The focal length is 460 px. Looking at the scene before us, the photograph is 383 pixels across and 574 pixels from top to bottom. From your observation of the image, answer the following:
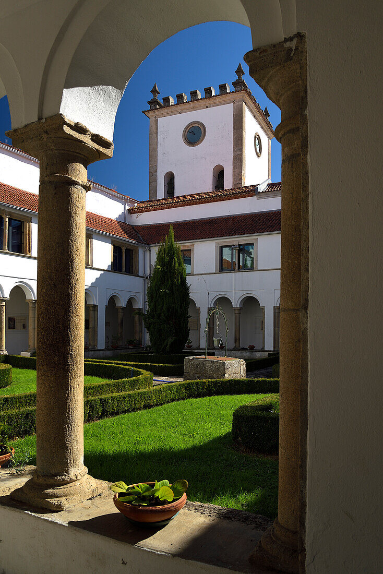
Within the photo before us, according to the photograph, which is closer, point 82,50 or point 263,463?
point 82,50

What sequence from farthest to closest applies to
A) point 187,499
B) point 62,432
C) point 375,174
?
1. point 187,499
2. point 62,432
3. point 375,174

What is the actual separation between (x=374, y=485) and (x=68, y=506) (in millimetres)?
1858

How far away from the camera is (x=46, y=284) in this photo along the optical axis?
9.94 ft

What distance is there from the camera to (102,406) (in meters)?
7.93

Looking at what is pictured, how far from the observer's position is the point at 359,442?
1.78 m

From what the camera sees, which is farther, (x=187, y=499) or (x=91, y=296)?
(x=91, y=296)

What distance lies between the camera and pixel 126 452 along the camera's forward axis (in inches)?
207

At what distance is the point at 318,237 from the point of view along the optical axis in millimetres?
1889

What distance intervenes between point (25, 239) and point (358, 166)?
1763 cm

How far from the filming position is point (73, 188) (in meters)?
3.14

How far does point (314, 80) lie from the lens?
6.28ft

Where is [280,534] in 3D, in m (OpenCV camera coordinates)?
(0.41, 1.14, 2.12)

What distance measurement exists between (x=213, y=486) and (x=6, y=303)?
17994 millimetres

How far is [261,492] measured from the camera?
407 centimetres

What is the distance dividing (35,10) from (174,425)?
18.6 ft

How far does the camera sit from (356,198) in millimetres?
1821

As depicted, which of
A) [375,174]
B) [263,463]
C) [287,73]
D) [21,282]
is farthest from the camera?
[21,282]

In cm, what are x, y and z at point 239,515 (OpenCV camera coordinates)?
(28, 135, 273)

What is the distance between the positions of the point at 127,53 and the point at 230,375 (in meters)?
9.14

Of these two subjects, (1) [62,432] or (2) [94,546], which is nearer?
(2) [94,546]

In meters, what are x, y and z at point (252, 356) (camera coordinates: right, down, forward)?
(2.76, 3.16, 20.86)

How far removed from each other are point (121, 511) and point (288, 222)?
1.77 metres
